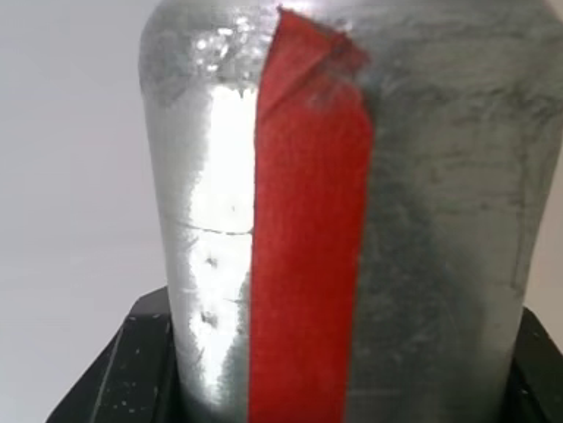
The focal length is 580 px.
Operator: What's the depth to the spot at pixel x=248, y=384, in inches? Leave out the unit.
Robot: 2.3
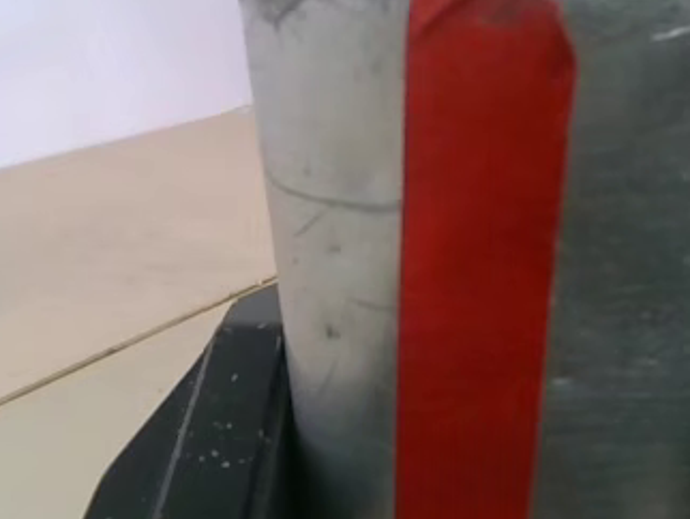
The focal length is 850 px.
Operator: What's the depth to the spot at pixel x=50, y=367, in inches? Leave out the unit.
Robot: 13.0
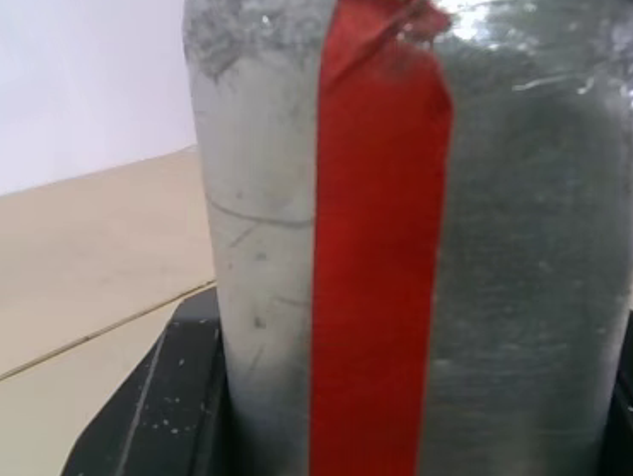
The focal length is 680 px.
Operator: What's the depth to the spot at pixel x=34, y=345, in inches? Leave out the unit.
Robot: 12.9
